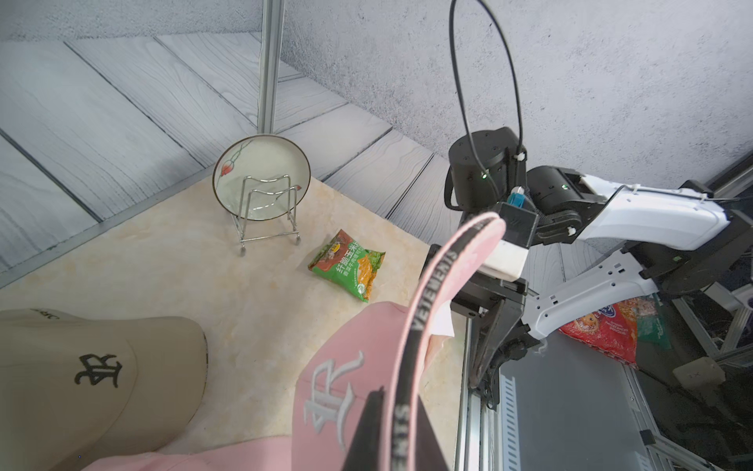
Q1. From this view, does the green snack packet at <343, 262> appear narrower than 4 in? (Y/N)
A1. N

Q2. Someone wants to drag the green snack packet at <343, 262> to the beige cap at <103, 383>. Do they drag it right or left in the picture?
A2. left

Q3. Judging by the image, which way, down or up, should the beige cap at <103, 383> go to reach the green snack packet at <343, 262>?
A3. up

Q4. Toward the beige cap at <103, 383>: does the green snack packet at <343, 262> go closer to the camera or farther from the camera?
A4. closer

